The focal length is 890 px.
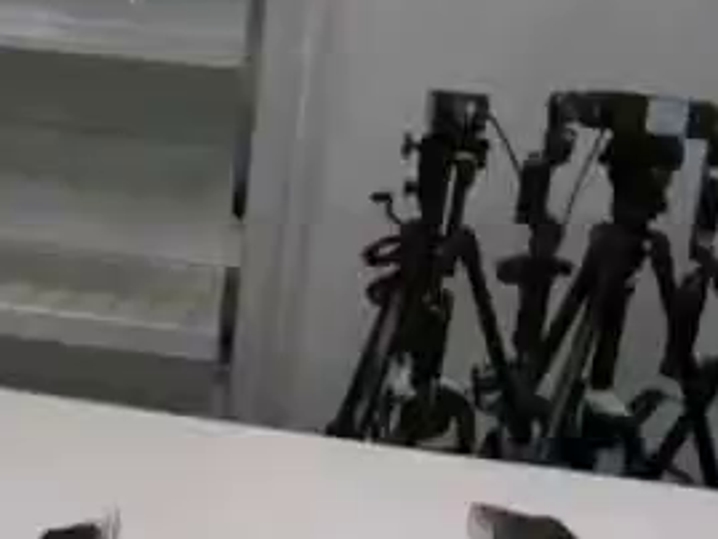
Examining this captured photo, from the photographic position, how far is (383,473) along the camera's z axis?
598 mm

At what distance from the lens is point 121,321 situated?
1111mm

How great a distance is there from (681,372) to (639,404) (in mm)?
75

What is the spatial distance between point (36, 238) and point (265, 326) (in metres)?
0.420

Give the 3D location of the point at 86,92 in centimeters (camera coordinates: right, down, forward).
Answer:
(-44.5, -28.8, 143.7)

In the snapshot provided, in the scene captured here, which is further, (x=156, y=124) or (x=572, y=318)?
(x=156, y=124)

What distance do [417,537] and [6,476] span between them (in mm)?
253

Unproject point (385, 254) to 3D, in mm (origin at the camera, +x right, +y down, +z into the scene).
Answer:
(38, -20, 1364)

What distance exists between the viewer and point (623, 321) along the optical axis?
4.226ft

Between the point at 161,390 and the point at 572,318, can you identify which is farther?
the point at 161,390

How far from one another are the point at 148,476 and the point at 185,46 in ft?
2.190

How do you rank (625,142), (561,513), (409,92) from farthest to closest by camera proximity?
(409,92)
(625,142)
(561,513)

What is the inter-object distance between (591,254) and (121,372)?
2.543 feet

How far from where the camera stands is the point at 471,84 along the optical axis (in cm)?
161.2

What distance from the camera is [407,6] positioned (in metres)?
1.590

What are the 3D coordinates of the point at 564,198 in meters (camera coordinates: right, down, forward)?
(0.334, -0.113, 1.506)

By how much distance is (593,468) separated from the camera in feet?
4.256

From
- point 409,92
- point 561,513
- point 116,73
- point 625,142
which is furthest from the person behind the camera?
point 409,92

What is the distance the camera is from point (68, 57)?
1430 mm

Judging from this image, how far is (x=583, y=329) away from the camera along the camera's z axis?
49.24 inches

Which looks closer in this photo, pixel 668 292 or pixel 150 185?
pixel 668 292

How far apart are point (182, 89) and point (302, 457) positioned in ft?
3.144

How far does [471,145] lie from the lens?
3.589ft
